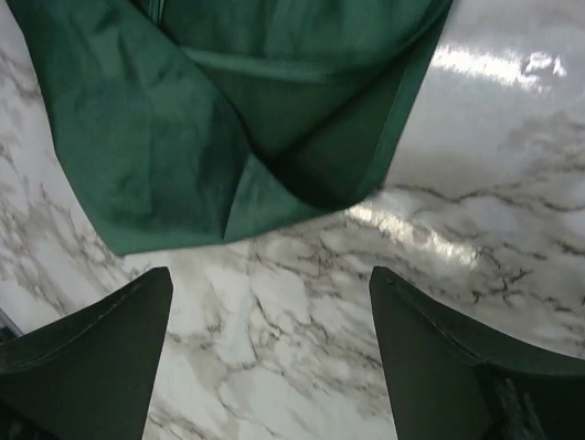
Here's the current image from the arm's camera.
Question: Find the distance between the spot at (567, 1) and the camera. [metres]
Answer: 0.146 metres.

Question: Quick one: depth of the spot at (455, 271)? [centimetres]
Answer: 18.8 centimetres.

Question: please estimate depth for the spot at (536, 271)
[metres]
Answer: 0.169 metres.

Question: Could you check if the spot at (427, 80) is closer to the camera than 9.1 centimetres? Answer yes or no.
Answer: No.

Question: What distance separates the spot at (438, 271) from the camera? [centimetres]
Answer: 19.3 centimetres.

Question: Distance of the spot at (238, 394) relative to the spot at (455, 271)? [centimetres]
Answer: 18.0 centimetres.

